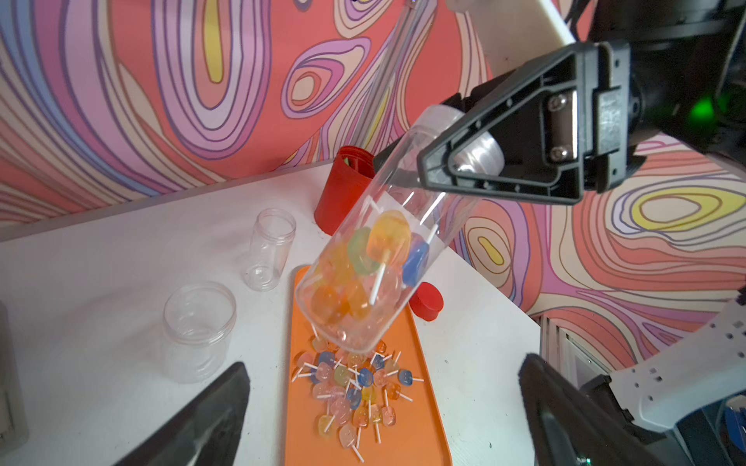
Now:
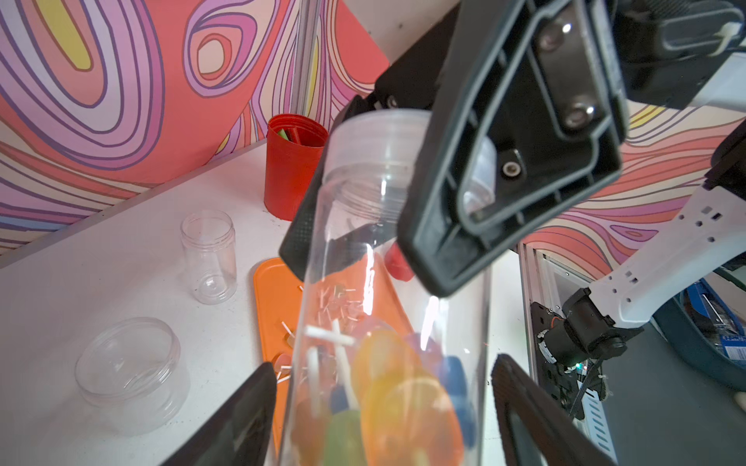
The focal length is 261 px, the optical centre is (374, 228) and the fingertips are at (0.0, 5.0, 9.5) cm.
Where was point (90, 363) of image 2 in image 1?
[175, 303]
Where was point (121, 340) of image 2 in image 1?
[198, 296]
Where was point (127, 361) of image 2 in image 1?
[198, 314]
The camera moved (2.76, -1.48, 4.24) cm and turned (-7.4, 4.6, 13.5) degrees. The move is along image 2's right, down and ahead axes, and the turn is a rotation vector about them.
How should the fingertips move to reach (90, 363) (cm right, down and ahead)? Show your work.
Same point in image 1: (175, 303)
Lens distortion: small
With the camera's turn undone = (175, 303) rotated by (7.4, -4.6, -13.5) degrees = (169, 319)
Shift in x = 169 - 90 = 79 px
Pixels from centre = 169 - 374 = -205 px
Depth = (focal length · move right - pixels from centre · move ahead) / shift = (261 · 2.76 - (-205) · 4.24) / 79 = (720.36 - (-869.2)) / 79 = 1589.56 / 79 = 20.1 cm
Right of the camera ≈ -21.9 cm
Down from the camera ≈ 9.7 cm
Offset = (right, down, depth) - fingertips = (-21.9, 9.7, 20.1) - (0.0, 5.0, 9.5) = (-21.9, 4.7, 10.6) cm
Between the fingers? no
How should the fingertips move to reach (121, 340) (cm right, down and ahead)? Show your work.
Same point in image 1: (198, 296)
Lens distortion: small
With the camera's turn undone = (198, 296) rotated by (7.4, -4.6, -13.5) degrees = (191, 306)
Shift in x = 191 - 121 = 70 px
Pixels from centre = 191 - 374 = -183 px
Depth = (focal length · move right - pixels from centre · move ahead) / shift = (261 · 2.76 - (-183) · 4.24) / 70 = (720.36 - (-775.92)) / 70 = 1496.28 / 70 = 21.4 cm
Right of the camera ≈ -20.8 cm
Down from the camera ≈ 8.6 cm
Offset = (right, down, depth) - fingertips = (-20.8, 8.6, 21.4) - (0.0, 5.0, 9.5) = (-20.8, 3.6, 11.9) cm
Between the fingers? no
